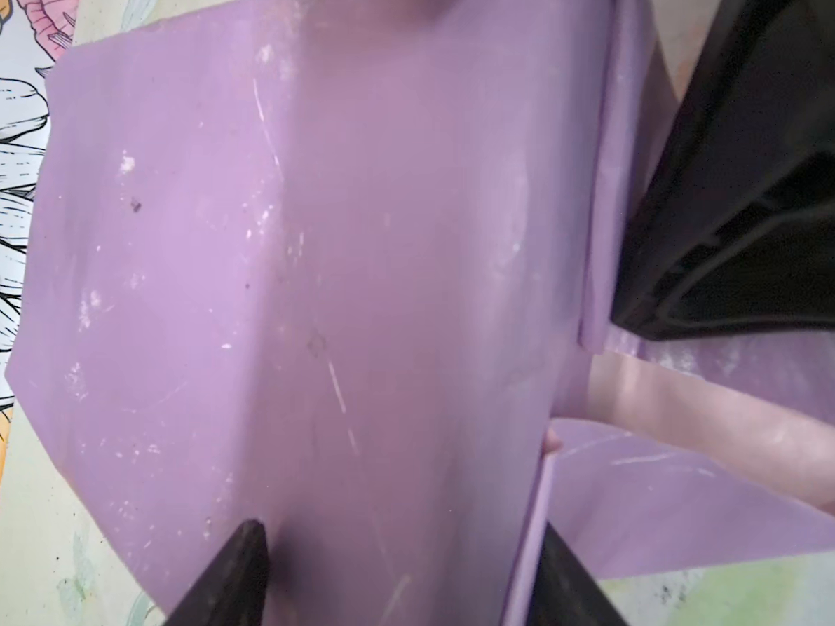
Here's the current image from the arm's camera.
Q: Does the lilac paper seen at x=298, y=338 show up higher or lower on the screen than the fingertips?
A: higher
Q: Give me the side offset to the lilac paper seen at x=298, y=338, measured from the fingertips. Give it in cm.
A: 1.9 centimeters to the left
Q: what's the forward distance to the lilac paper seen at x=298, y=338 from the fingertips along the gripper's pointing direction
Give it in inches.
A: 0.8 inches
